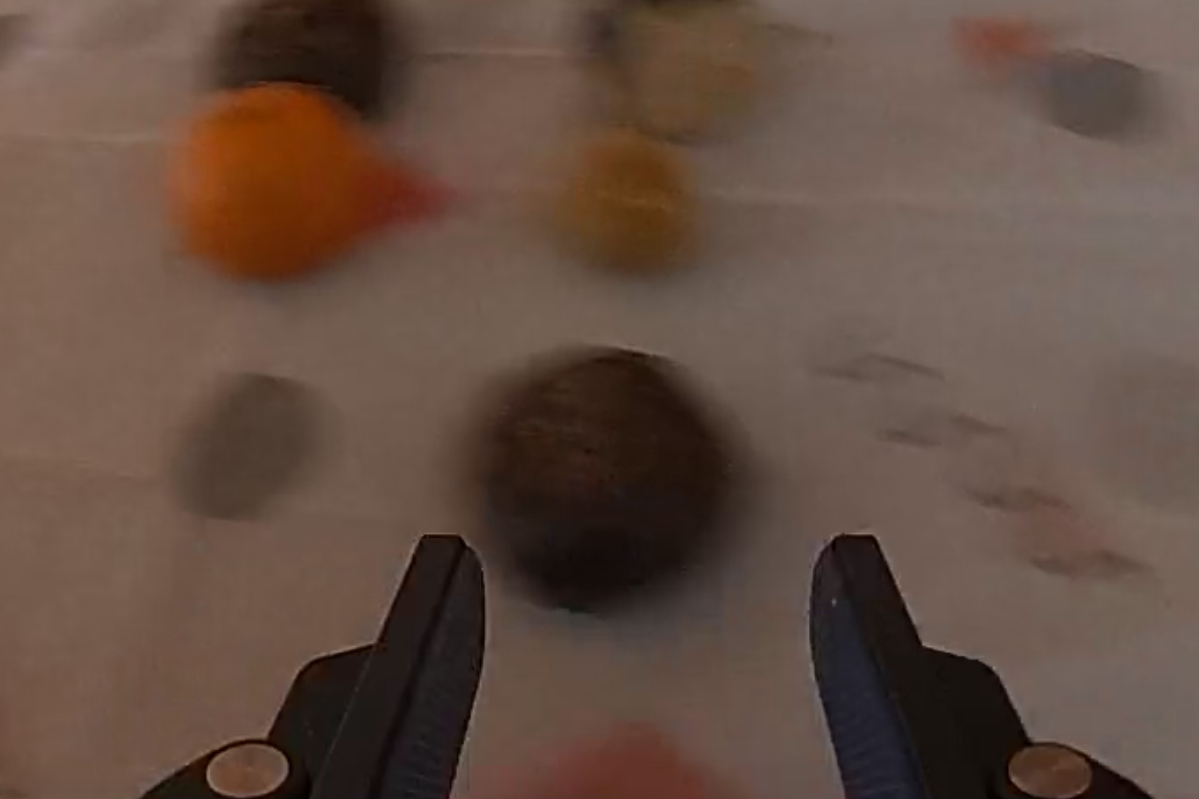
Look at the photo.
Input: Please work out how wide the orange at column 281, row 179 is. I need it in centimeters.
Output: ~4.2 cm
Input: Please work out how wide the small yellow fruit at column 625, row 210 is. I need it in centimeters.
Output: ~2.4 cm
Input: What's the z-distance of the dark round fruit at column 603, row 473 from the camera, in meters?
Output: ~0.156 m
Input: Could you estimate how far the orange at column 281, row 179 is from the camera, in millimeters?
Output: ~198 mm
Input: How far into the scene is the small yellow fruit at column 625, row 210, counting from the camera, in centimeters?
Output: ~19.4 cm
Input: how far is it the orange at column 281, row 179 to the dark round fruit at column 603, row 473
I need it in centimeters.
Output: ~8.9 cm
